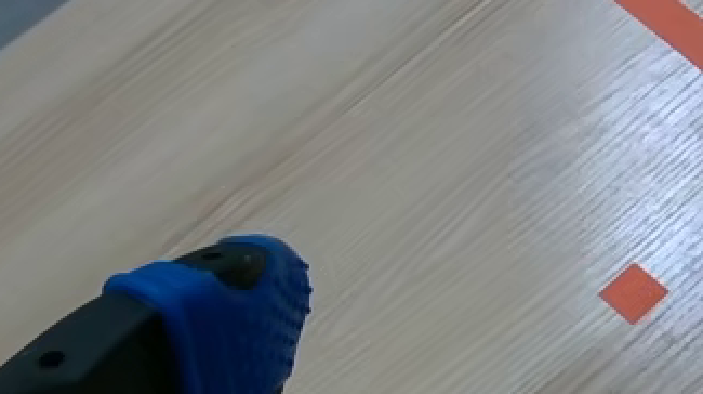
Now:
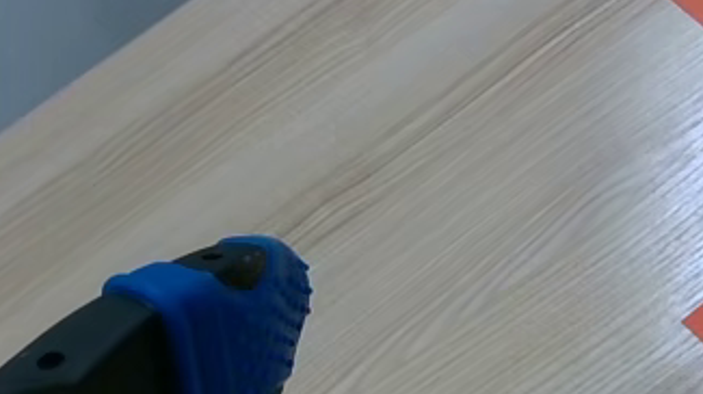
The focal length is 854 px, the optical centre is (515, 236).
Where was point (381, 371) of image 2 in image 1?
hidden
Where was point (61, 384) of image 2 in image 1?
on the gripper
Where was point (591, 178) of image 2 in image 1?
[506, 155]
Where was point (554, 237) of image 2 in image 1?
[471, 215]
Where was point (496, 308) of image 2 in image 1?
[415, 290]
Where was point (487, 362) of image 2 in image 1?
[408, 344]
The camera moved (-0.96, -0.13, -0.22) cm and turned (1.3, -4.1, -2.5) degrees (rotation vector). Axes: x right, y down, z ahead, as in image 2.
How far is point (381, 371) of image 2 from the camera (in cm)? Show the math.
In image 1: hidden, so can't triangulate
Estimated depth ≈ 38.0 cm
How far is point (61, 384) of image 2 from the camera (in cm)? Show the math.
In image 1: it moves with the camera, so can't triangulate
Estimated depth ≈ 7.8 cm
